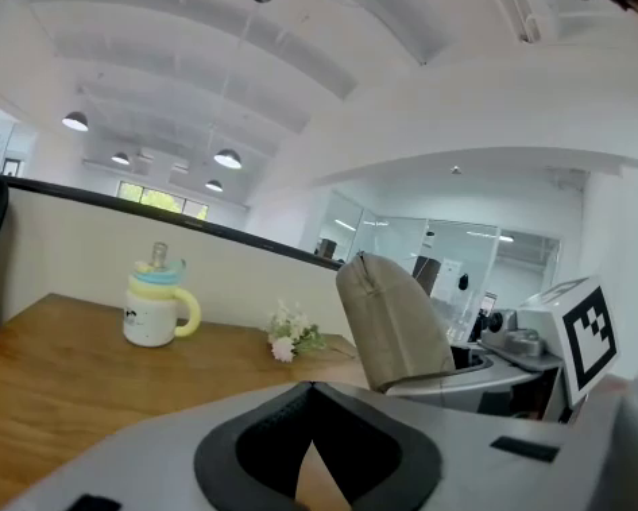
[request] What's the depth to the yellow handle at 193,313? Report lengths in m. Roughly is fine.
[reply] around 0.37 meters
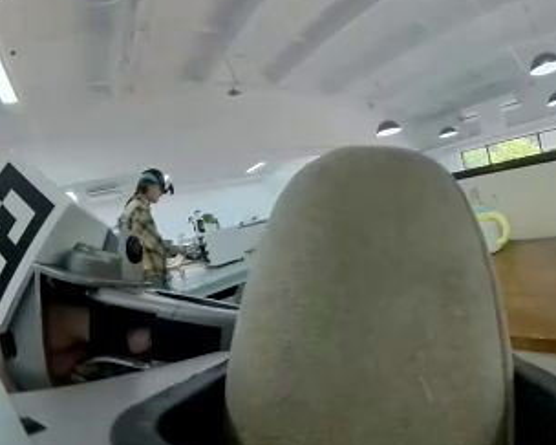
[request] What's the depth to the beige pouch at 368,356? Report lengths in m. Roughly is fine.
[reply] around 0.07 meters
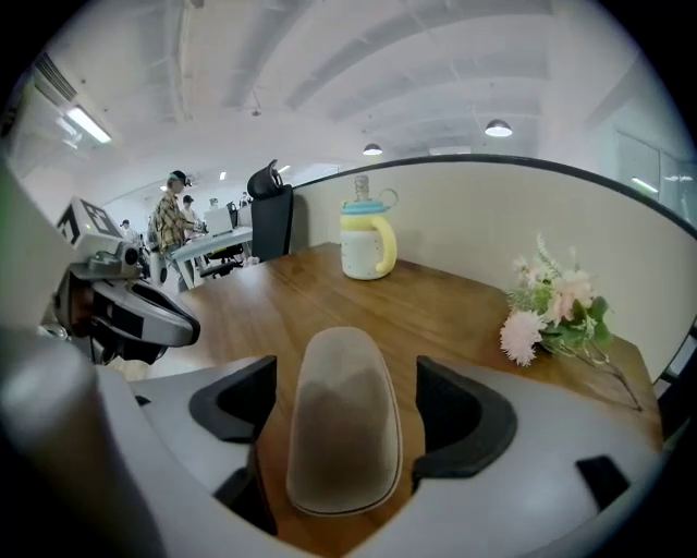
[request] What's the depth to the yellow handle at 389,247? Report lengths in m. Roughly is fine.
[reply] around 0.27 meters
